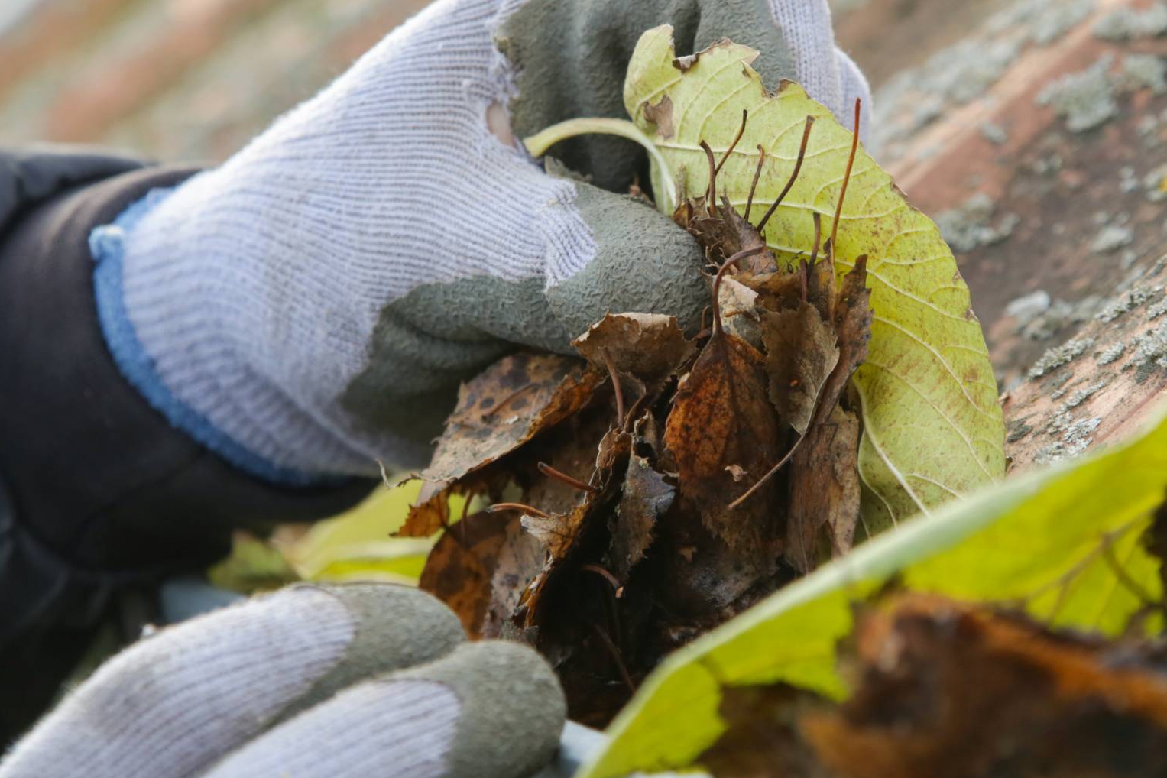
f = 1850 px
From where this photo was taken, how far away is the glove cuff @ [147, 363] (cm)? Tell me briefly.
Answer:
It's about 40.3 centimetres away.
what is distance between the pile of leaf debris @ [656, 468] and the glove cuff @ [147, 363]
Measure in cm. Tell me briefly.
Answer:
Roughly 16.7 centimetres in a straight line.
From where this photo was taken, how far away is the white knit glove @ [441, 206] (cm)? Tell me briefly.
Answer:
Roughly 35.8 centimetres from the viewpoint.
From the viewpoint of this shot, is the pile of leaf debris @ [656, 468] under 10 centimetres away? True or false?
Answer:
false
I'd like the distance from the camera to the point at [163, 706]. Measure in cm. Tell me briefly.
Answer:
It's roughly 25.2 centimetres from the lens.
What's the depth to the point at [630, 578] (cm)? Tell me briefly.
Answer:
Roughly 28.0 centimetres.
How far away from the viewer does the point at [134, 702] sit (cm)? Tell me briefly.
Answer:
The camera is 25.2 centimetres from the point at [134, 702].
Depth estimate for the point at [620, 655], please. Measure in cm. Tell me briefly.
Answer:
28.1 centimetres or so.
